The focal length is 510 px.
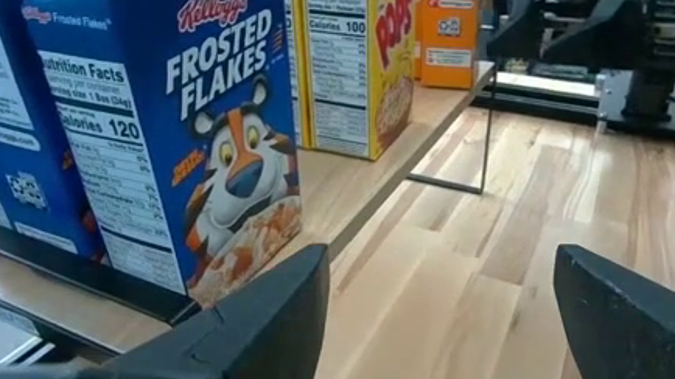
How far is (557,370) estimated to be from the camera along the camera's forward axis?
33.7 cm

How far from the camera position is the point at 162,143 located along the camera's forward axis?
0.161 metres

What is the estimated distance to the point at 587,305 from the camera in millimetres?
86

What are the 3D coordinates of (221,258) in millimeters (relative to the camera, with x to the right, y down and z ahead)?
(-43, 26, 196)

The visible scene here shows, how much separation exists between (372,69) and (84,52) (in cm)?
15.6

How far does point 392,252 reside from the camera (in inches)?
18.28

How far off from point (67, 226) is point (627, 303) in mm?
187

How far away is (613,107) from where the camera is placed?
26.40 inches

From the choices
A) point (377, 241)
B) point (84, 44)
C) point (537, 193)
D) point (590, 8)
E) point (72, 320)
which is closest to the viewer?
point (84, 44)

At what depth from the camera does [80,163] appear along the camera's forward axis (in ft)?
0.580

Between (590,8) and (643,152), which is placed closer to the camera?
(590,8)

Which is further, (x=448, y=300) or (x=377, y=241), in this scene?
(x=377, y=241)

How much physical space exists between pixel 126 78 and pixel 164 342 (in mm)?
100

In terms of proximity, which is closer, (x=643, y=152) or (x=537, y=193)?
(x=537, y=193)

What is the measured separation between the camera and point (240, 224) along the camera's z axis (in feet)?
0.663

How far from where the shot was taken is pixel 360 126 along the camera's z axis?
294mm

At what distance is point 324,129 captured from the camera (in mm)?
307

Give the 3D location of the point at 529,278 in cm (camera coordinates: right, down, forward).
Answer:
(16.6, 7.7, 41.8)

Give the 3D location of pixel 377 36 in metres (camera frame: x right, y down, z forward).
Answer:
(0.022, -0.082, 0.268)

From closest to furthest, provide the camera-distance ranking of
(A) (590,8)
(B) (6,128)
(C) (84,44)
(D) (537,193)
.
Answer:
1. (C) (84,44)
2. (B) (6,128)
3. (A) (590,8)
4. (D) (537,193)

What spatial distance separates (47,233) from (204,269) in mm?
63

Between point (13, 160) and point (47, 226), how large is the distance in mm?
27

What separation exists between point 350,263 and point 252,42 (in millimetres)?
299
